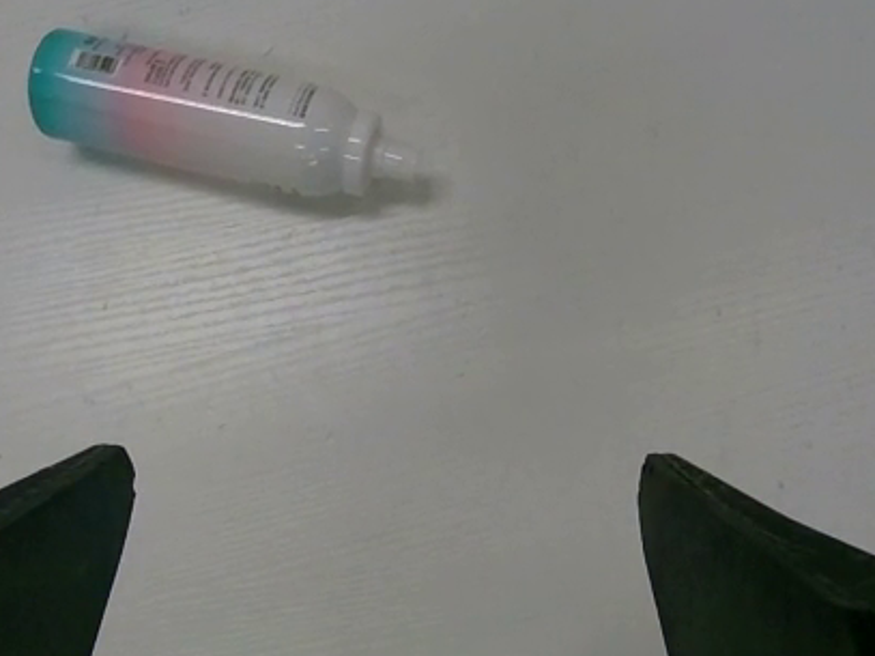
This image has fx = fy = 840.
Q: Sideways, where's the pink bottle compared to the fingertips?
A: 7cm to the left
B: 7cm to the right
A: A
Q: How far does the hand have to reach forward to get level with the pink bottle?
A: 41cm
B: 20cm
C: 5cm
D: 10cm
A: B
